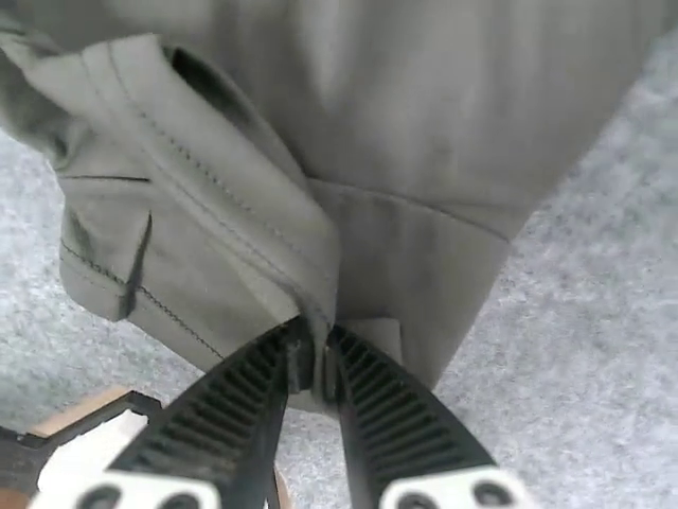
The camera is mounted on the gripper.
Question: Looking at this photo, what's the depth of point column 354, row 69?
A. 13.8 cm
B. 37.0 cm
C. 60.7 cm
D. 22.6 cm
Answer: A. 13.8 cm

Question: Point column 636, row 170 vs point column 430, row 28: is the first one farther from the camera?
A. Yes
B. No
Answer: A. Yes

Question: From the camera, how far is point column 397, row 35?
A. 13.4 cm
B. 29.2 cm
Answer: A. 13.4 cm

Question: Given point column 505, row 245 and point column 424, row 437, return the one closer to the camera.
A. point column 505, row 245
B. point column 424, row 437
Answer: B. point column 424, row 437

